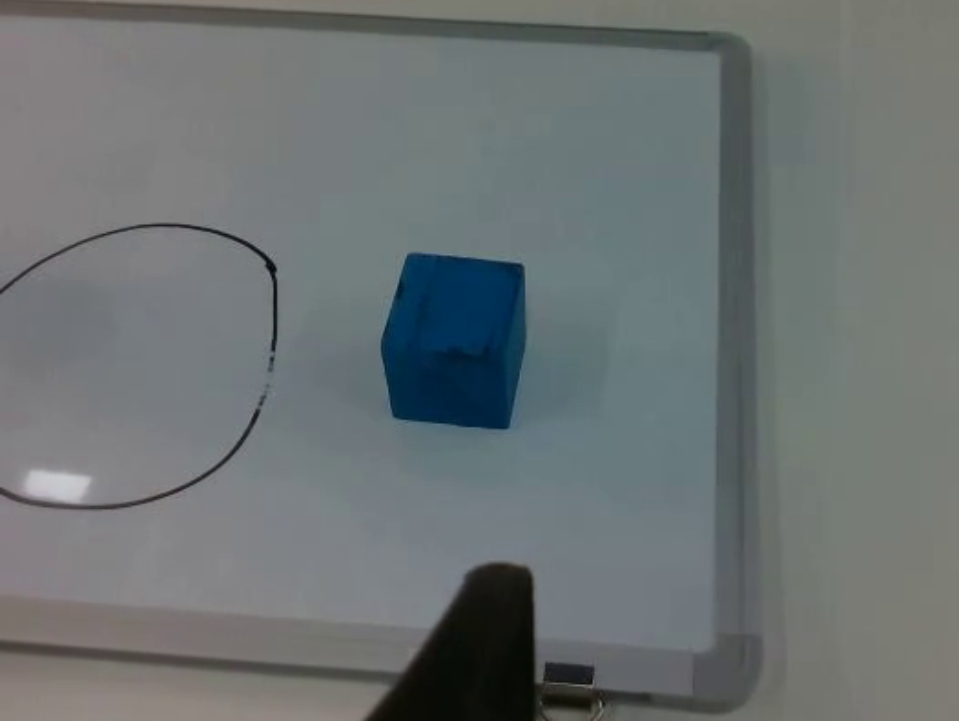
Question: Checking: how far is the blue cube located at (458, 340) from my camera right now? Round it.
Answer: 43 cm.

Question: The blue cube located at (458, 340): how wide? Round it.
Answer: 6 cm.

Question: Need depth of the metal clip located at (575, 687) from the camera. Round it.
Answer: 38 cm.

